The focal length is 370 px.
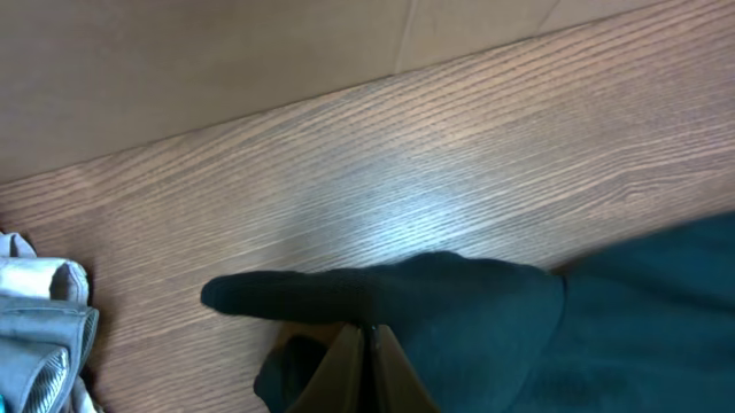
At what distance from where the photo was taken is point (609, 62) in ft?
1.195

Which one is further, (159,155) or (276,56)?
(159,155)

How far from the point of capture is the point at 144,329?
0.301 meters

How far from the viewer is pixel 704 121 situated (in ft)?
1.160

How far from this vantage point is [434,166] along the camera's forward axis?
1.105ft

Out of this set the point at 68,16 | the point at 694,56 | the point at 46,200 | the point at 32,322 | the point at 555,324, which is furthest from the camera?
the point at 694,56

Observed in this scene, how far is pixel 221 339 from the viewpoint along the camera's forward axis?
0.989ft

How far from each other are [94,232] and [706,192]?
1.793 feet

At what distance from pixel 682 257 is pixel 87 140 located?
501 millimetres

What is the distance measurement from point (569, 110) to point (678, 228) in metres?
0.142

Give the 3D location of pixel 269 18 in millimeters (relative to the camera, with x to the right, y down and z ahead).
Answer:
(-60, -114, 223)

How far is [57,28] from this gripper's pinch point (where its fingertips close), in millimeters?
213

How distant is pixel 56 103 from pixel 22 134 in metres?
0.048

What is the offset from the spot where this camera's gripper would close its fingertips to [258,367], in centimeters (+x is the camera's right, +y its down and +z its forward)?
(-8.7, 9.5, 20.2)

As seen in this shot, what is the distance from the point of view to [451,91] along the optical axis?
353 millimetres

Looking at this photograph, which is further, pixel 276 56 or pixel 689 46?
pixel 689 46

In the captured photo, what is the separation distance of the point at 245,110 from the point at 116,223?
147 mm

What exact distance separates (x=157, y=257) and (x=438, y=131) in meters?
0.269

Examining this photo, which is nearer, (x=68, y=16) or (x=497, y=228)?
(x=68, y=16)

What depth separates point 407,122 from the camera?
345 millimetres

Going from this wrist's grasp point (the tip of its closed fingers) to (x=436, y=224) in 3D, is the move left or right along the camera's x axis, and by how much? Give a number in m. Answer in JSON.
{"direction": "right", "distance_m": 0.060}

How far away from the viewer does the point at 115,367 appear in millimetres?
295

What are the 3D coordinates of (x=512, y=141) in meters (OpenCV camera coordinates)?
(0.133, -0.061, 0.344)

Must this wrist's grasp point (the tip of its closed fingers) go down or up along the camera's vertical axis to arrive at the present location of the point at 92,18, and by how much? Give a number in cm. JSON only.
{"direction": "up", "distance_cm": 12.7}

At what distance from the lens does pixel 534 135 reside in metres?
0.346

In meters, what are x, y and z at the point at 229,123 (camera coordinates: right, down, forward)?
(-0.128, -0.077, 0.340)

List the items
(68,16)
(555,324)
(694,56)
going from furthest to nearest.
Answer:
(694,56) > (555,324) > (68,16)
